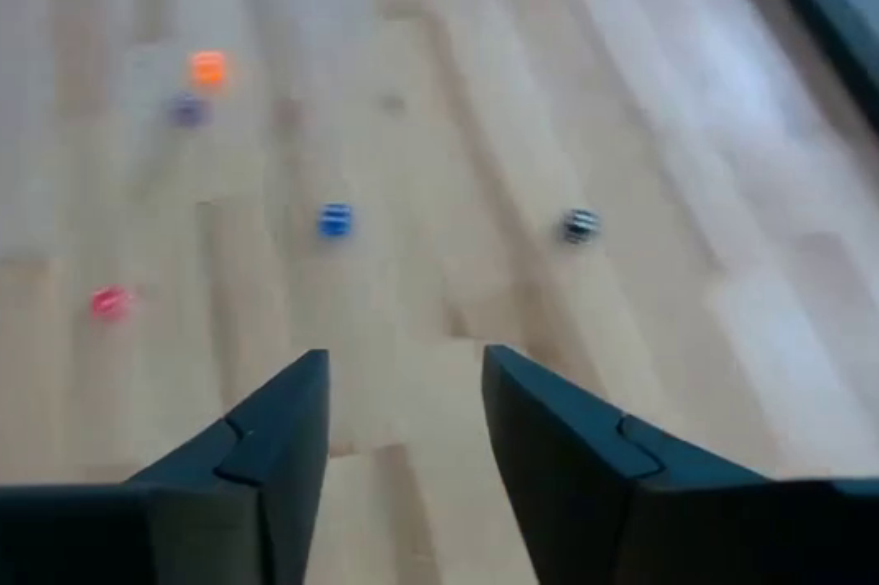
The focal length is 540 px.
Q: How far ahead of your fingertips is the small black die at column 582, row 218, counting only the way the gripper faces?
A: 18.5 centimetres
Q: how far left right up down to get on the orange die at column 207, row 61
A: Left: 11.1 centimetres / up: 7.1 centimetres
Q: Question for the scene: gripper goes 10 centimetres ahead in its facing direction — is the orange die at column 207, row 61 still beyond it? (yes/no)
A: Yes
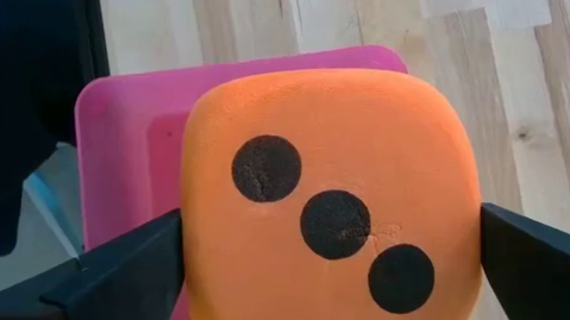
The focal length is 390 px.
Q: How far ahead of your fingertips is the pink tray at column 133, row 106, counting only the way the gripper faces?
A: 13.5 centimetres
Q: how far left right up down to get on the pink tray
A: Left: 11.5 centimetres / up: 0.5 centimetres
